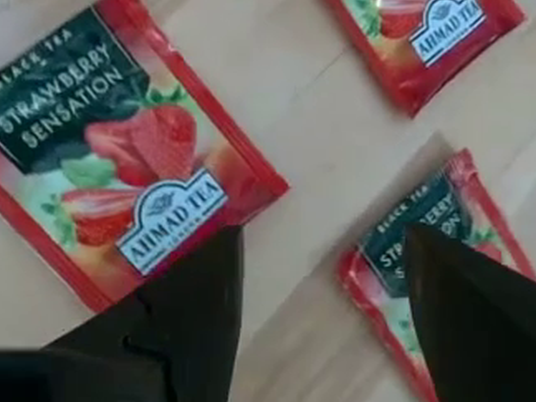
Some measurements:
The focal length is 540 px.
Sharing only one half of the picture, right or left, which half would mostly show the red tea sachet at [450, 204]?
right

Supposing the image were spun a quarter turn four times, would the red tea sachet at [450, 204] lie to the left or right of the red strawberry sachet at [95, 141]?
right

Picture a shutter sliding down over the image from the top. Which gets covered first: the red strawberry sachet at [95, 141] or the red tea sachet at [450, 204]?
the red strawberry sachet

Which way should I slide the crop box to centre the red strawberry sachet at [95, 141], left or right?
left

